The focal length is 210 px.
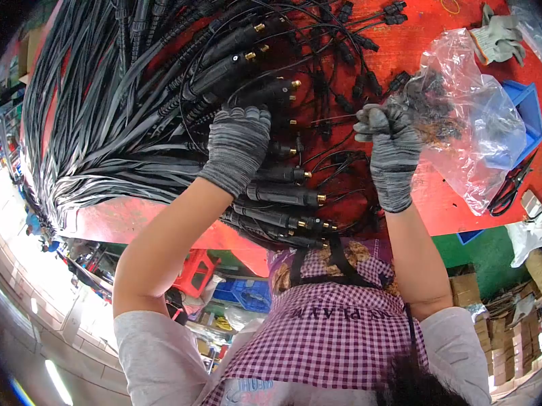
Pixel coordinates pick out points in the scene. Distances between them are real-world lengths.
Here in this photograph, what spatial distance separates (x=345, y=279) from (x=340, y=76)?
343 millimetres

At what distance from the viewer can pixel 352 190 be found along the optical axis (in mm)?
410

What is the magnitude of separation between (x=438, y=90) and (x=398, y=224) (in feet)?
0.76

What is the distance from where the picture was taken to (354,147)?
1.105ft

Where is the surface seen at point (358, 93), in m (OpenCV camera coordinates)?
(0.132, -0.171, 0.270)

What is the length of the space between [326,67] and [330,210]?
0.981 ft

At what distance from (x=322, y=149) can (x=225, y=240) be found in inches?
15.21

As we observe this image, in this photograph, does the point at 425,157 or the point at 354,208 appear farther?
the point at 354,208

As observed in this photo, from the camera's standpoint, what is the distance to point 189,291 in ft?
5.85

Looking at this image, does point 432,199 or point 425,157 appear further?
point 432,199

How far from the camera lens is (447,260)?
1.28 metres

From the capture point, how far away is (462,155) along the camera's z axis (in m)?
0.17

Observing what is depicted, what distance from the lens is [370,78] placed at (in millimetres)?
250

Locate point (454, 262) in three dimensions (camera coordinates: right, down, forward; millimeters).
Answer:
(1550, 507, 1202)

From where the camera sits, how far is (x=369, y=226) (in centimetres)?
42.2

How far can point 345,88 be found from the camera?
272 mm

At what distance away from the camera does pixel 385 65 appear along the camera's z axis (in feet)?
0.78

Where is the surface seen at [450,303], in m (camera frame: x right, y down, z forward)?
(0.278, 0.158, 0.206)

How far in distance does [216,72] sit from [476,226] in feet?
2.15

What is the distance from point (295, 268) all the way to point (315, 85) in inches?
13.39
